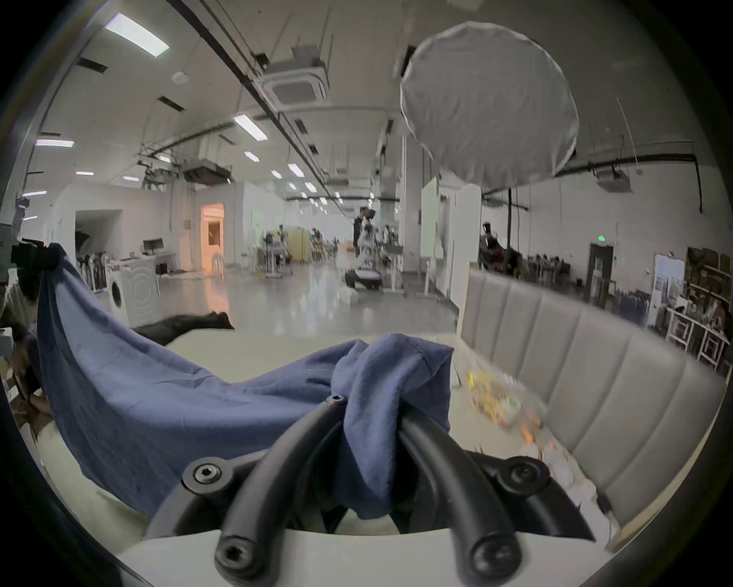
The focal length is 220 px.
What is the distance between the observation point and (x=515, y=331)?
61.3cm

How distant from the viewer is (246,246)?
624.5 cm

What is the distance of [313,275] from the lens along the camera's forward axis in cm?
548.1

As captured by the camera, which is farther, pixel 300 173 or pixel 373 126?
pixel 300 173

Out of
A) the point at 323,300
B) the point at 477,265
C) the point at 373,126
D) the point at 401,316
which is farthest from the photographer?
the point at 373,126

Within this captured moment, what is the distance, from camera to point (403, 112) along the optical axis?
2.716ft

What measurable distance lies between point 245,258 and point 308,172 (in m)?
3.764

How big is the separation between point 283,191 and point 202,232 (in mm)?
3232

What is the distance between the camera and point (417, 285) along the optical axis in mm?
4692

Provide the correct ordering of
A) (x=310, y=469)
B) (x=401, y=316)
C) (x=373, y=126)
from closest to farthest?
1. (x=310, y=469)
2. (x=401, y=316)
3. (x=373, y=126)

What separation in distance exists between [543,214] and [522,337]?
7.087 meters

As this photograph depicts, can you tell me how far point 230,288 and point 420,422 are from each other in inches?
195.31

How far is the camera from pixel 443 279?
3829 millimetres

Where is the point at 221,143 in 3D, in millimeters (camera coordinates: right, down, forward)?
(-4676, -4853, 4818)

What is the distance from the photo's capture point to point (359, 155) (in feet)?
22.149

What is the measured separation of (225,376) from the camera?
64.6 centimetres

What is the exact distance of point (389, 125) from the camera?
5132 mm

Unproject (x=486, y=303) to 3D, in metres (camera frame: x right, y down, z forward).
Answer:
(0.493, 0.040, 0.809)

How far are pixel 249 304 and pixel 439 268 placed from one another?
11.375 ft

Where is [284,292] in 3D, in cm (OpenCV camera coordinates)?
(-154.0, -2.5, 388.2)

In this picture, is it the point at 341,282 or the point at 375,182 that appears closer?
the point at 341,282

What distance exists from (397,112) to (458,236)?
4323 millimetres

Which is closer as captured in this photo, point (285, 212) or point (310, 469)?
point (310, 469)
